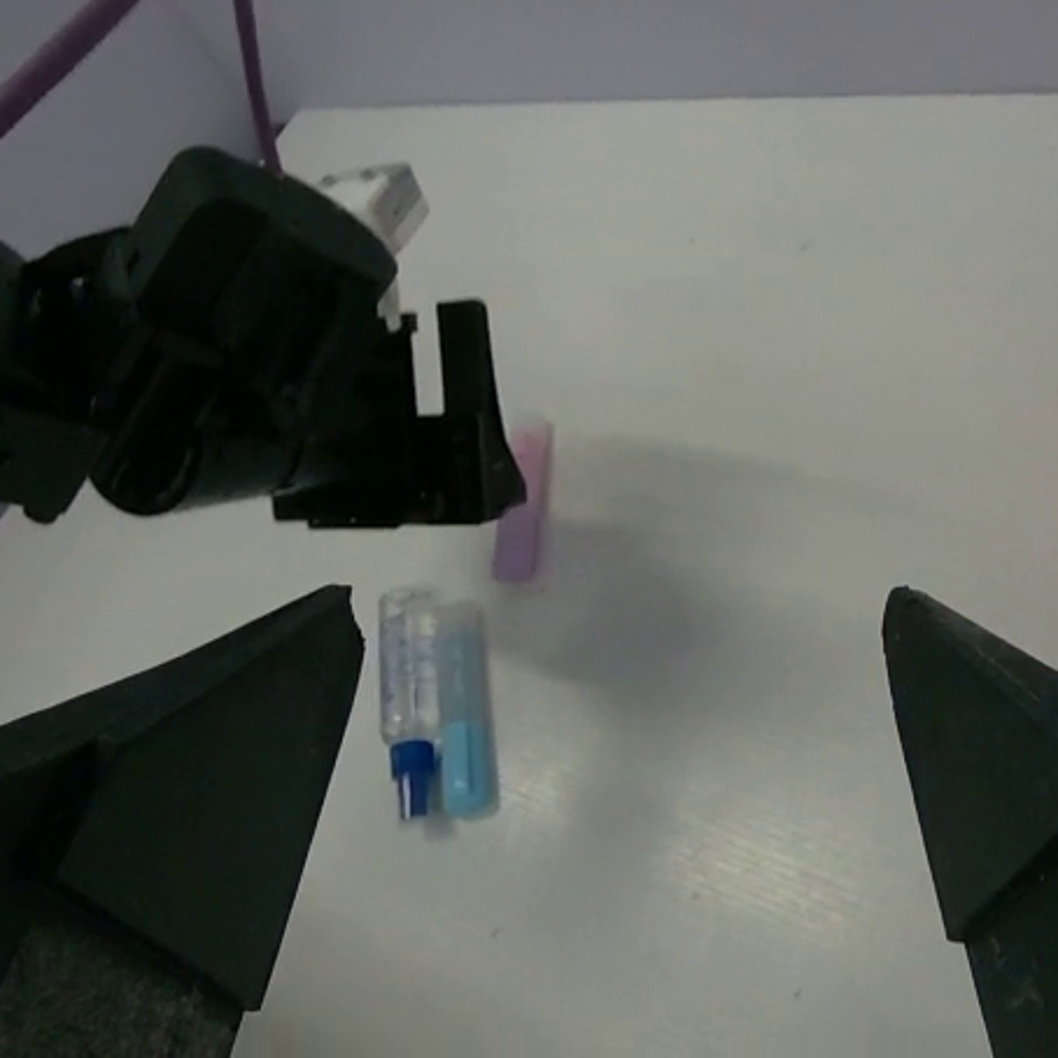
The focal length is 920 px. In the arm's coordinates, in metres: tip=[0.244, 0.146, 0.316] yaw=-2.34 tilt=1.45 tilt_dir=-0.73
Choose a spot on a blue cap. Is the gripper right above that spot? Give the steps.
Blue cap: at (413, 760)
Spot straight below the gripper: (878, 897)
Error right in the image ≈ -0.222 m
Error up in the image ≈ 0.071 m
Image right, in the arm's axes = (cos(yaw), sin(yaw)) = (cos(-2.34), sin(-2.34)) = (-0.696, -0.718)
Image up, in the arm's axes = (-sin(yaw), cos(yaw)) = (0.718, -0.696)
Move = error right × image right + error up × image up = -0.222 × (-0.696, -0.718) + 0.071 × (0.718, -0.696) = (0.205, 0.110) m
Target = tip + move = (0.244, 0.146) + (0.205, 0.110) = (0.449, 0.256) m
Distance to move = √(0.205² + 0.110²) = 0.233 m
Lined up (within 0.02 m)? 0.233 ≥ 0.02, so no
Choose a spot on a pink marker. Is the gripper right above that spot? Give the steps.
Pink marker: at (518, 539)
Spot straight below the gripper: (878, 897)
Error right in the image ≈ -0.178 m
Error up in the image ≈ 0.197 m
Image right, in the arm's axes = (cos(yaw), sin(yaw)) = (cos(-2.34), sin(-2.34)) = (-0.696, -0.718)
Image up, in the arm's axes = (-sin(yaw), cos(yaw)) = (0.718, -0.696)
Move = error right × image right + error up × image up = -0.178 × (-0.696, -0.718) + 0.197 × (0.718, -0.696) = (0.265, -0.009) m
Target = tip + move = (0.244, 0.146) + (0.265, -0.009) = (0.509, 0.137) m
Distance to move = √(0.265² + (-0.009)²) = 0.265 m
Lined up (within 0.02 m)? 0.265 ≥ 0.02, so no
